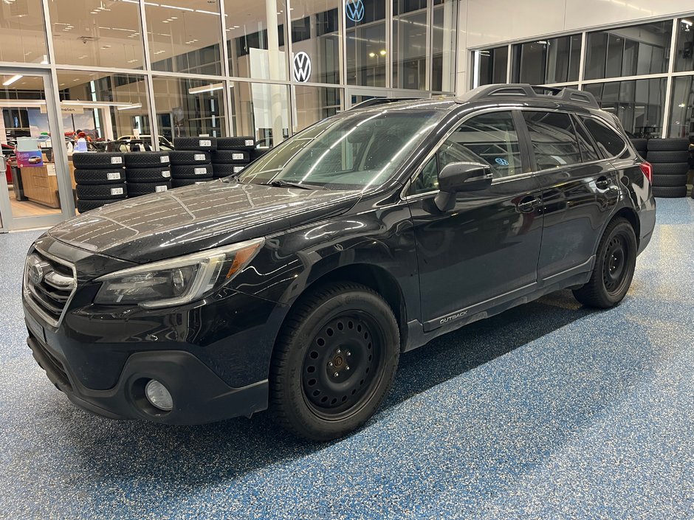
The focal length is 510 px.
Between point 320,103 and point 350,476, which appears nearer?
point 350,476

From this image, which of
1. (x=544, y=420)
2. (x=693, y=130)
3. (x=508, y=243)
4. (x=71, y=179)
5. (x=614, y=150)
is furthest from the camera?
(x=693, y=130)

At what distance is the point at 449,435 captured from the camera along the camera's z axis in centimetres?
227

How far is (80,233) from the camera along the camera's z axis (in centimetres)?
215

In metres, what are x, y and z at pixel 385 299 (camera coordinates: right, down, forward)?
(0.18, 0.19, 2.38)

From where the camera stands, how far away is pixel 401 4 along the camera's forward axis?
13.2m

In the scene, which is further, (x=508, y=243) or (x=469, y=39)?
(x=469, y=39)

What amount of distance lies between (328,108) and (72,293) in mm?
11017

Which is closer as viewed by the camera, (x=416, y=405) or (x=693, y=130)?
(x=416, y=405)

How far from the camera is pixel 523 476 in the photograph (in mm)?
1990

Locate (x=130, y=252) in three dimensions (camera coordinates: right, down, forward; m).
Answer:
(-0.79, -0.03, 1.86)

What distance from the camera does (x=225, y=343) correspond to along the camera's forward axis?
1.84m

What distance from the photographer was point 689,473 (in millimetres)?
1979

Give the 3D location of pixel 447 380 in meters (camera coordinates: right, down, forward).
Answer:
(0.55, 0.66, 2.79)

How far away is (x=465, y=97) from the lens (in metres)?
2.87

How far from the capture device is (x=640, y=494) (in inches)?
73.8

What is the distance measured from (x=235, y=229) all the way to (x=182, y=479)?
3.33 feet

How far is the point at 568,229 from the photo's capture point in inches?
126

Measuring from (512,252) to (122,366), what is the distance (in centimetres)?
205

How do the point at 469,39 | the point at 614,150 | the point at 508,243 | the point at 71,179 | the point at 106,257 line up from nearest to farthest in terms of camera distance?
the point at 106,257, the point at 508,243, the point at 614,150, the point at 71,179, the point at 469,39

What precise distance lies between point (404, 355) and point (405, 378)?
0.34 m

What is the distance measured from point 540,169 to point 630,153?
1291 millimetres

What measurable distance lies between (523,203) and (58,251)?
7.62ft
